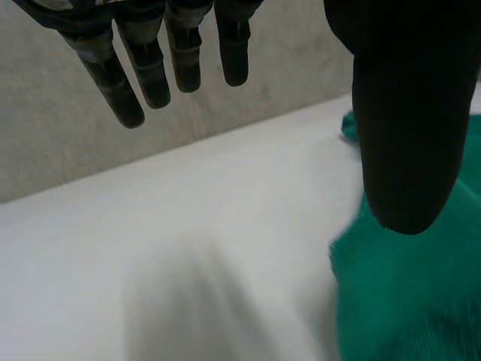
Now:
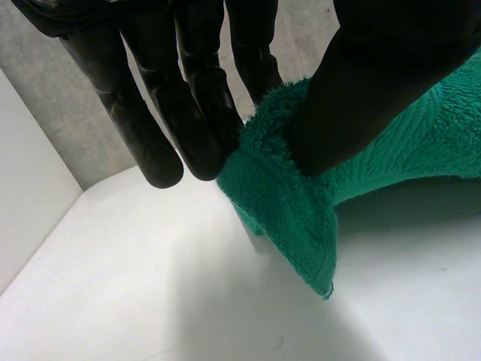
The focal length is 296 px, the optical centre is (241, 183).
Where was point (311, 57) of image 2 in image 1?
[204, 108]
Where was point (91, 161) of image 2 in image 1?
out of view
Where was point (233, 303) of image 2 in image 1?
out of view
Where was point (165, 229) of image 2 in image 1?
[13, 282]
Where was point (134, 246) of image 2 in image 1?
out of view
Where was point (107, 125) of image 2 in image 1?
out of view
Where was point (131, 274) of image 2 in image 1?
out of view
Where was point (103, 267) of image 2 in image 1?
out of view
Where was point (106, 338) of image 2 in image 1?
out of view
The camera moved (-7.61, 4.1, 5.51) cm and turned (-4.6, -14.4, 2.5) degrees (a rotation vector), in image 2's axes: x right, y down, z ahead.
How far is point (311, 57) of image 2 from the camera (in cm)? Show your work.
In image 1: (204, 108)
Lens distortion: small
Without the rotation = (204, 108) rotated by (4.6, 14.4, -2.5) degrees = (275, 82)
Shift in x = 275 − 311 = -36 px
Pixels from centre = 275 − 241 = 34 px
Depth = (focal length × move right − pixels from centre × move ahead) / shift = (296 × (-7.61) − 34 × 5.51) / (-36) = (-2252.56 − 187.34) / (-36) = -2439.9 / (-36) = 67.8 cm
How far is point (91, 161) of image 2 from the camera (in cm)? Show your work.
In image 1: out of view, so can't triangulate
Depth by eye ≈ 66.5 cm
